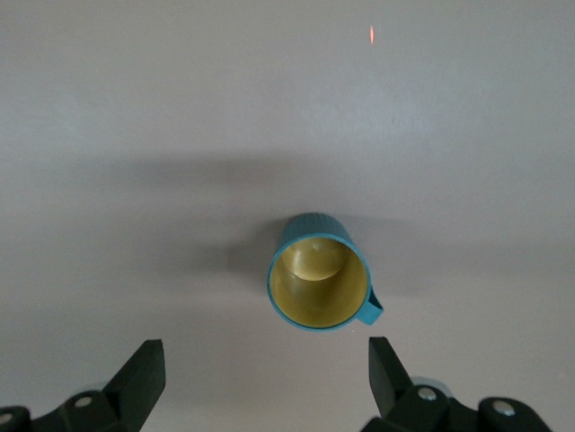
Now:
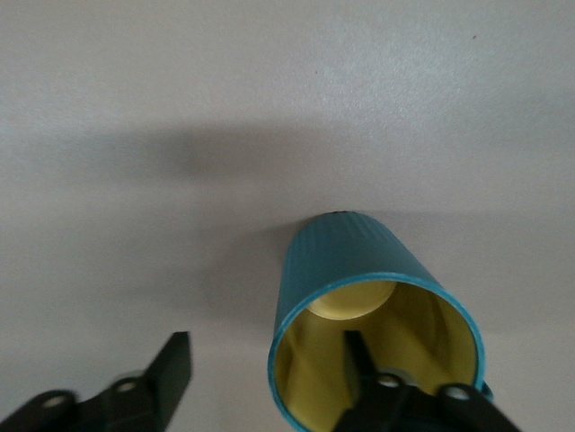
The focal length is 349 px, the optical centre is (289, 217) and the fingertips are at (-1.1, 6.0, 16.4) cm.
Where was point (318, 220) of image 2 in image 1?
[300, 216]
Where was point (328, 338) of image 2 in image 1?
[302, 287]
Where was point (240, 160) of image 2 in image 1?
[257, 178]
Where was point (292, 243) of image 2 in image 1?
[284, 228]
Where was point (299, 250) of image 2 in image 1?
[286, 230]
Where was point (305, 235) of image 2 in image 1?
[291, 223]
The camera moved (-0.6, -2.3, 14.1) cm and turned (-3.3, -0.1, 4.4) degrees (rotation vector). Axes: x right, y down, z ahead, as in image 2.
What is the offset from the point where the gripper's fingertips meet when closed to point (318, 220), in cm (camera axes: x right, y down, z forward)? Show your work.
Match in image 1: (300, 216)
Lens distortion: small
Corrected for the turn = (300, 216) rotated by (3.3, 0.1, -4.4) degrees = (300, 195)
Shift in y = 195 - 220 = -25 px
Pixels from centre = 195 - 217 = -22 px
Depth = (focal length · move down - pixels from centre · move ahead) / shift = (349 · (-2.3) - (-22) · 14.1) / (-25) = (-802.7 - (-310.2)) / (-25) = -492.5 / (-25) = 19.7 cm
Right of the camera = (x - centre x) · depth / focal length = (318 - 289) · 19.7 / 349 = 1.6 cm
Down from the camera = (y - centre y) · depth / focal length = (220 - 217) · 19.7 / 349 = 0.2 cm
From the fingertips = (right, down, depth) - fingertips = (1.6, 0.2, 19.7) - (-1.1, 6.0, 16.4) = (2.7, -5.8, 3.3) cm
Between the fingers? no
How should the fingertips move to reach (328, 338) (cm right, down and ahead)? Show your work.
Match in image 1: (302, 287)
Lens distortion: small
Corrected for the turn = (302, 287) rotated by (3.3, 0.1, -4.4) degrees = (307, 265)
Shift in y = 265 - 338 = -73 px
Pixels from centre = 265 - 217 = 48 px
Depth = (focal length · move down - pixels from centre · move ahead) / shift = (349 · (-2.3) - 48 · 14.1) / (-73) = (-802.7 - 676.8) / (-73) = -1479.5 / (-73) = 20.3 cm
Right of the camera = (x - centre x) · depth / focal length = (328 - 289) · 20.3 / 349 = 2.3 cm
Down from the camera = (y - centre y) · depth / focal length = (338 - 217) · 20.3 / 349 = 7.0 cm
From the fingertips = (right, down, depth) - fingertips = (2.3, 7.0, 20.3) - (-1.1, 6.0, 16.4) = (3.4, 1.0, 3.9) cm
Between the fingers? no
